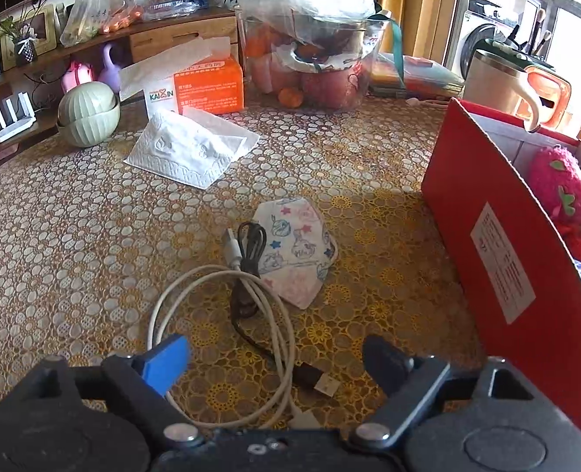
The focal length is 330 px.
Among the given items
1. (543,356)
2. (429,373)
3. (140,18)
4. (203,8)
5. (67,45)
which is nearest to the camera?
(429,373)

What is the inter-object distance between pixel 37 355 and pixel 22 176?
0.299 metres

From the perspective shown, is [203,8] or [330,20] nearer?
[330,20]

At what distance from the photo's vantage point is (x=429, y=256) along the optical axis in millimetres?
262

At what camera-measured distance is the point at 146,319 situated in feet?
0.687

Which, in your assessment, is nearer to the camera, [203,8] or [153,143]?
[153,143]

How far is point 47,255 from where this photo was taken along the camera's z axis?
24.3 cm

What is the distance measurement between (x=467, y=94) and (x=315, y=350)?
0.445 m

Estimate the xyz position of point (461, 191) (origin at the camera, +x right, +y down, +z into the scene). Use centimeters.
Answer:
(13.9, -3.8, 23.8)

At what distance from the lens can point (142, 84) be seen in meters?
0.351

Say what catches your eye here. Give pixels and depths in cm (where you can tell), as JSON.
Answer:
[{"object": "lace tablecloth", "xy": [44, 245]}, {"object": "black cable", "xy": [250, 267]}, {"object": "green ribbed jar", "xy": [88, 114], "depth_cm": 32.8}, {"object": "printed face mask", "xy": [298, 253], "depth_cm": 25.2}, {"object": "folded white tissue", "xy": [193, 151], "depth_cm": 33.8}, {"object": "white cable", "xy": [215, 345]}]

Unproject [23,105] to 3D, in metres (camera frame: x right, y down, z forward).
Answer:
(-1.333, -0.703, 1.136)

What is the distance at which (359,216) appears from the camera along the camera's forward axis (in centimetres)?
29.0

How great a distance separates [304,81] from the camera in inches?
16.16

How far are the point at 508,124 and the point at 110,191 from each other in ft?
1.338

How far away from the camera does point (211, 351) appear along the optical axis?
19.7 centimetres

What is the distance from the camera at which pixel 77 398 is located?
6.1 centimetres

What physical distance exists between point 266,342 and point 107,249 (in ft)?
0.534
